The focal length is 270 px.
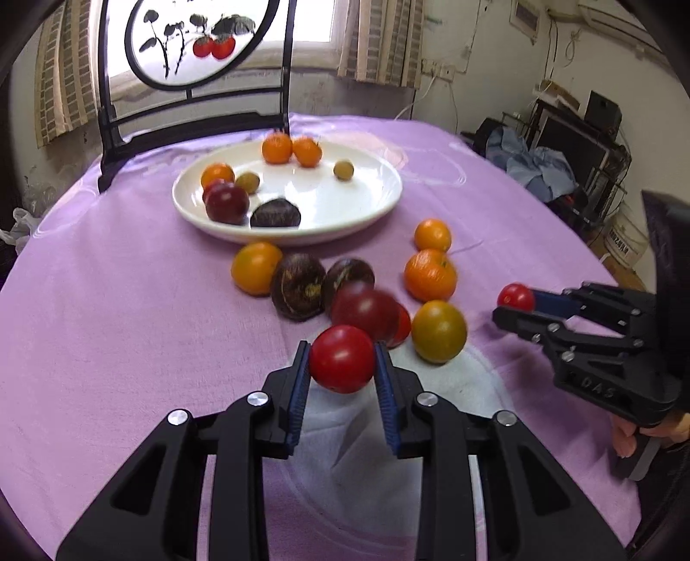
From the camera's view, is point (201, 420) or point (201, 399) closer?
point (201, 420)

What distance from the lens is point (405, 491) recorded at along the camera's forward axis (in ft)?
0.351

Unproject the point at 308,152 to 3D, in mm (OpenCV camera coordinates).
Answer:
(-43, -173, 317)

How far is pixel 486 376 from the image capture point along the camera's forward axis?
0.160m

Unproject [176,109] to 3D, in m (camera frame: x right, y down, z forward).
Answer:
(-0.649, -0.684, 0.721)

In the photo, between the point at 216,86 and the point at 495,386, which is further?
the point at 216,86

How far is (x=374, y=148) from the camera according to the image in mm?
414

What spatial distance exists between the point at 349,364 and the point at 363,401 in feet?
0.182

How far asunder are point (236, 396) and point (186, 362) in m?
0.042

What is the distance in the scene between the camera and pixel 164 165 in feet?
1.076

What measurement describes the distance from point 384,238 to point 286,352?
0.148 m

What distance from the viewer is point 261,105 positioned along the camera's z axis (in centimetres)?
84.7

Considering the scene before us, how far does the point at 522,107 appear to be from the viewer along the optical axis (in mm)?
1025

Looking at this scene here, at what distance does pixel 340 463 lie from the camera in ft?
0.386

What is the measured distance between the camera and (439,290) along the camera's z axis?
187mm

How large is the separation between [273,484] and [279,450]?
71 mm

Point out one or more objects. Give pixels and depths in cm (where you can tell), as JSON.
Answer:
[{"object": "red tomato", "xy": [342, 359], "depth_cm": 10.4}, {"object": "white plate", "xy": [380, 203]}, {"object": "yellow tomato", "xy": [439, 331], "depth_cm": 15.0}, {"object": "purple counter", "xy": [108, 302]}]

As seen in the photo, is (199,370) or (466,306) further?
(466,306)
